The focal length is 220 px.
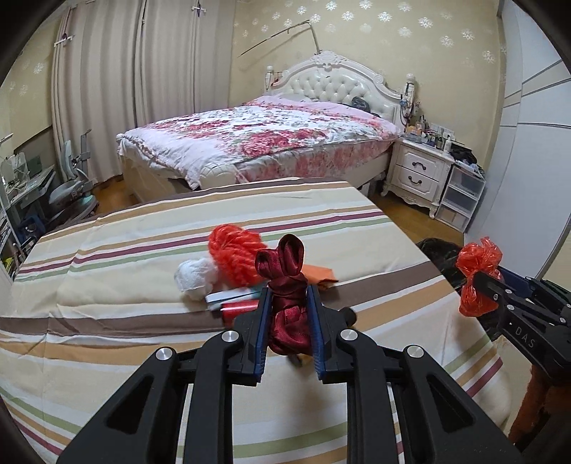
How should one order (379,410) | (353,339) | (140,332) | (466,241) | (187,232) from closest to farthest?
(379,410) < (353,339) < (140,332) < (187,232) < (466,241)

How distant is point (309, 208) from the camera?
1.180 feet

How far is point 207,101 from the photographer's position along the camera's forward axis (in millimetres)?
2473

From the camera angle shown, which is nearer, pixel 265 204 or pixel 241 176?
pixel 265 204

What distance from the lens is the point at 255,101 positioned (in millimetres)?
2161

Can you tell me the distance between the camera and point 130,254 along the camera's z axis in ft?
0.842

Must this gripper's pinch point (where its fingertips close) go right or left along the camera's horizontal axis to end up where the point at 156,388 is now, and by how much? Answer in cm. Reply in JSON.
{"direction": "left", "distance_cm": 4.1}

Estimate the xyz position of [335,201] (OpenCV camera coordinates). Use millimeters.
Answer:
(83, -68, 380)

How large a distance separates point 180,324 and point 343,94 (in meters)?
2.459

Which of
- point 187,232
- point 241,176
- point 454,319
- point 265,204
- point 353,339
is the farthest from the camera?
point 241,176

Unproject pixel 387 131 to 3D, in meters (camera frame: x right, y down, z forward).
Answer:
(0.718, -0.784, 1.333)

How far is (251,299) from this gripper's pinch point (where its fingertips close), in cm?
9.0

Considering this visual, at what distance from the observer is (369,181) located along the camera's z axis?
1529mm

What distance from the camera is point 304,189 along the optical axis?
1.360 feet

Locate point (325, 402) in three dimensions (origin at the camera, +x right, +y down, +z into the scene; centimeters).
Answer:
(3.0, 13.2, 14.1)

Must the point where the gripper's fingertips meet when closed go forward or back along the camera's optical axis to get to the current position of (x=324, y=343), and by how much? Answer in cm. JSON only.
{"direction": "back", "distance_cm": 5.5}

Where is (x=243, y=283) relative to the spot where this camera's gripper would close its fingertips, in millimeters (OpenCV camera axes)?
(-45, 10, 87)

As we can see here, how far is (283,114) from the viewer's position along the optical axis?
4.894 feet

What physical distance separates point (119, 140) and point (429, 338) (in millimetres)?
2264

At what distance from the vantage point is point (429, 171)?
146.2cm

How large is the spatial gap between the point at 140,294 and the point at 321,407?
22.3 centimetres

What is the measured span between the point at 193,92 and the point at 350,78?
198.7 centimetres

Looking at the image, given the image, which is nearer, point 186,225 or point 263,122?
point 186,225

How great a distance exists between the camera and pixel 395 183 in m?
1.713

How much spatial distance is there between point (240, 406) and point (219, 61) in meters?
3.471

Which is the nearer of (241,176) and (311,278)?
(311,278)

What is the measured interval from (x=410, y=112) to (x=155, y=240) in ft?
7.349
